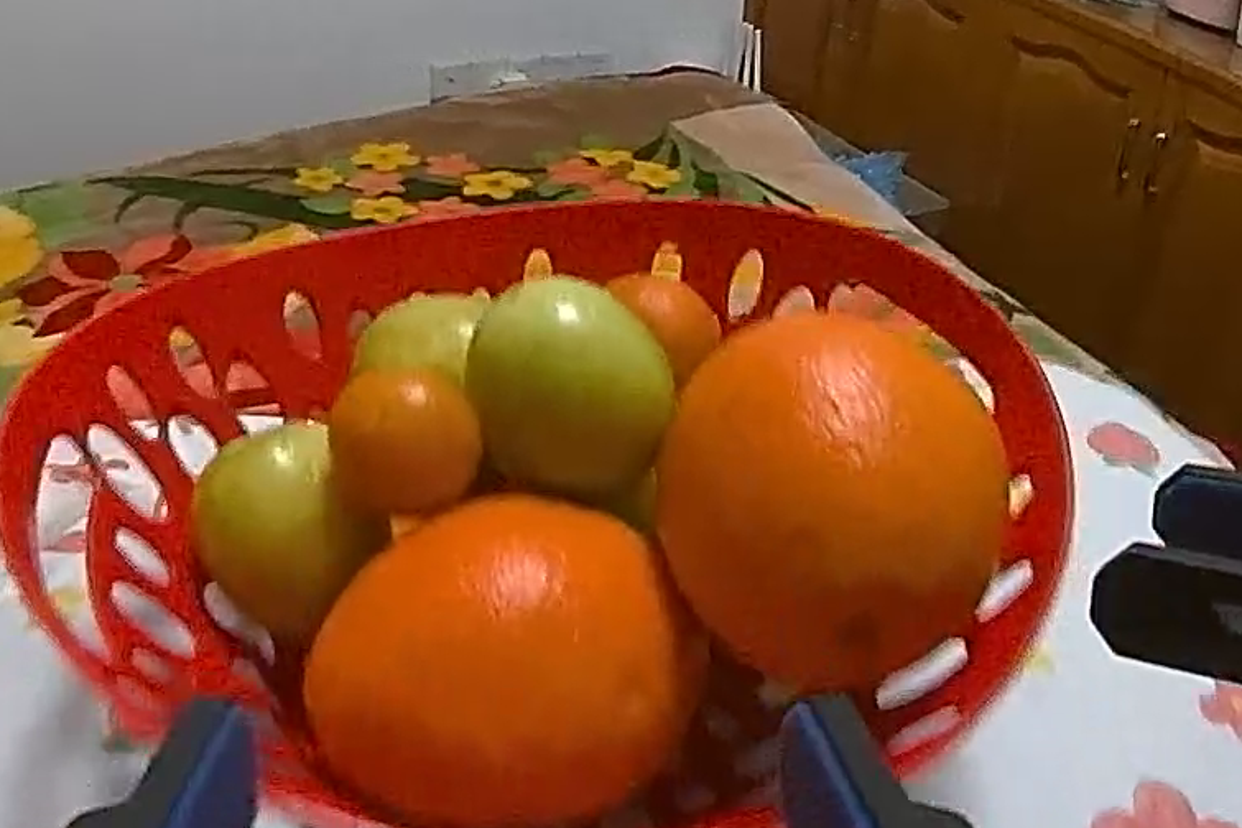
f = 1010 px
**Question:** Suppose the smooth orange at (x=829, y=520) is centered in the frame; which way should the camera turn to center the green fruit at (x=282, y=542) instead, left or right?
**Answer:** Left

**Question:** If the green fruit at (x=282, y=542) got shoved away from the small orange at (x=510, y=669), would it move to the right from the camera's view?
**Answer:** No

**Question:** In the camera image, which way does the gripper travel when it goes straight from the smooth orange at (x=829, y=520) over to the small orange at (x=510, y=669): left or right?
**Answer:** Left

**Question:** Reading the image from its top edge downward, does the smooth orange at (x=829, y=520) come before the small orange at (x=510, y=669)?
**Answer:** Yes

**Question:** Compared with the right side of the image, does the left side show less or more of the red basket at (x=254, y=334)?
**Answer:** More

